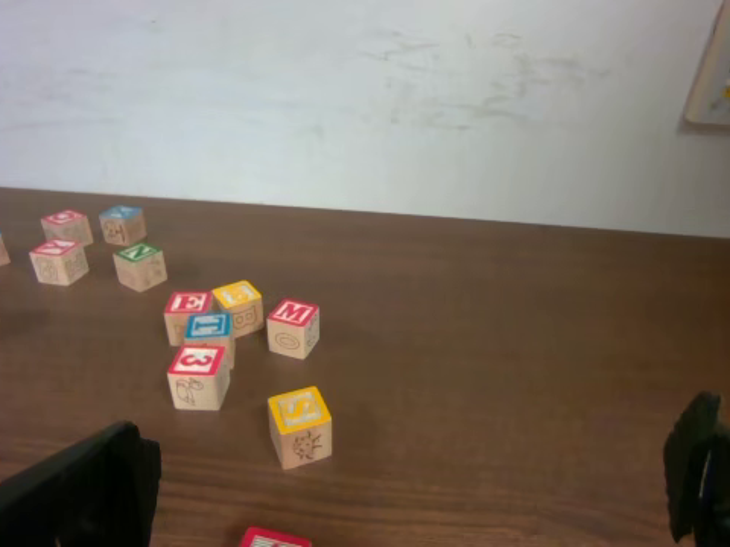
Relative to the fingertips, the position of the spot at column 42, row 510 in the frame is lower.
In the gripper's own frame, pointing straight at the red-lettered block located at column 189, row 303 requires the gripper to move down.
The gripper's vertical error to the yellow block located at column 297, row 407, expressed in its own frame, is 0.122 m down.
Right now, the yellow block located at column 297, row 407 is 0.208 m from the gripper tips.
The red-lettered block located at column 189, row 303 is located 0.321 m from the end effector's fingertips.
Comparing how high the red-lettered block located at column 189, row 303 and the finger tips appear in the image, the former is higher.
